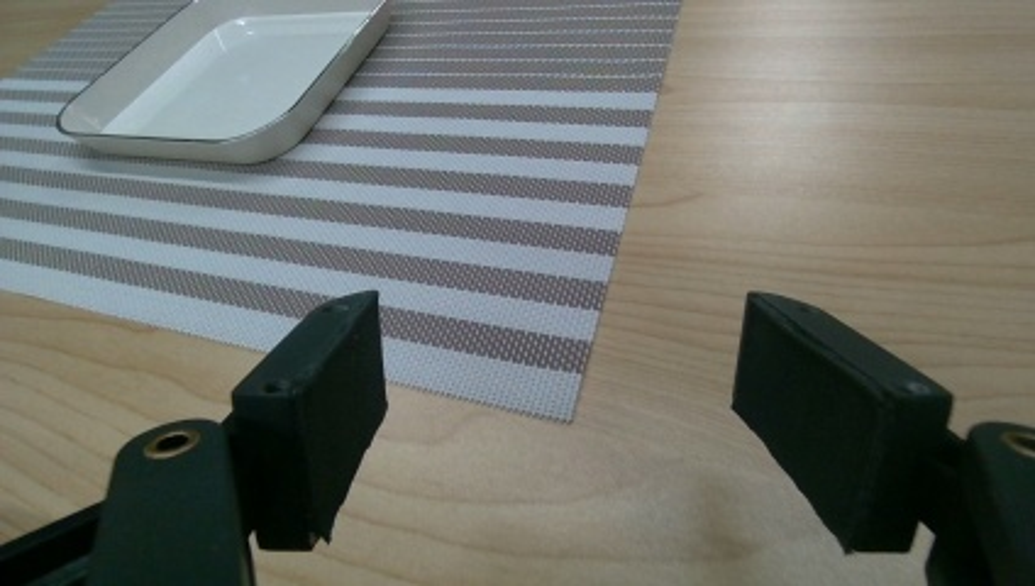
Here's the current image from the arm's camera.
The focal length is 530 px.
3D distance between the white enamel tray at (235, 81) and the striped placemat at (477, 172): 18 centimetres.
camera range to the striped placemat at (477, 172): 22 centimetres.
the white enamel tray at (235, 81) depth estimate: 30 centimetres.
